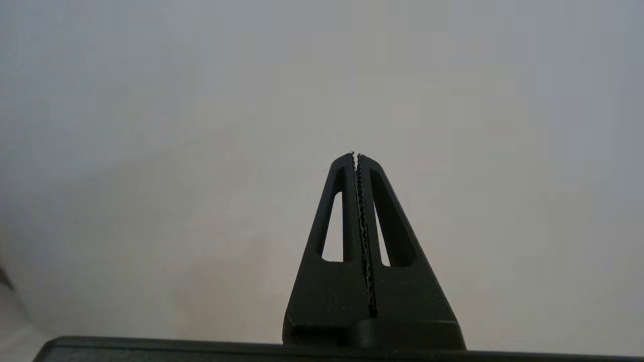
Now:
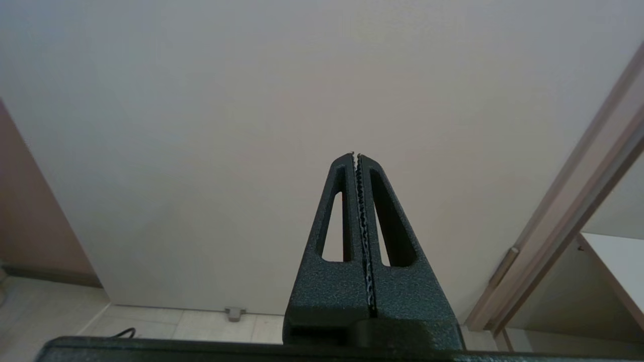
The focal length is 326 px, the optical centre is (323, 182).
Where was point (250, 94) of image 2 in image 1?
[230, 264]
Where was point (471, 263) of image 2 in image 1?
out of view
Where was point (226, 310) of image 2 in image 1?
out of view
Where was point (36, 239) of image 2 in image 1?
out of view
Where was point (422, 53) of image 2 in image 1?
[466, 328]
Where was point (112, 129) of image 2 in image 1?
[59, 218]
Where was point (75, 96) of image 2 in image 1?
[20, 175]
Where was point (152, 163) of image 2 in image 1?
[100, 261]
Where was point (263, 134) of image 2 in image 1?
[236, 298]
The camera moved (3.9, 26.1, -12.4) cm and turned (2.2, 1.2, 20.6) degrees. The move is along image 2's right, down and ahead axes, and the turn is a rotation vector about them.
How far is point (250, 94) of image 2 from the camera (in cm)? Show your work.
Same point in image 1: (230, 264)
Lens distortion: small
Without the rotation = (230, 264) rotated by (-2.2, -1.2, -20.6) degrees = (259, 307)
Disparity in y = 307 − 94 = 213 px
Pixels from centre = 307 − 182 = 125 px
Depth = (focal length × move down − pixels from centre × move ahead) / disparity = (326 × 26.1 − 125 × (-12.4)) / 213 = (8508.6 − (-1550)) / 213 = 10058.6 / 213 = 47.2 cm
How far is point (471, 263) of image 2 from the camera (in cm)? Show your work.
Same point in image 1: out of view, so can't triangulate
Depth by eye ≈ 68.1 cm
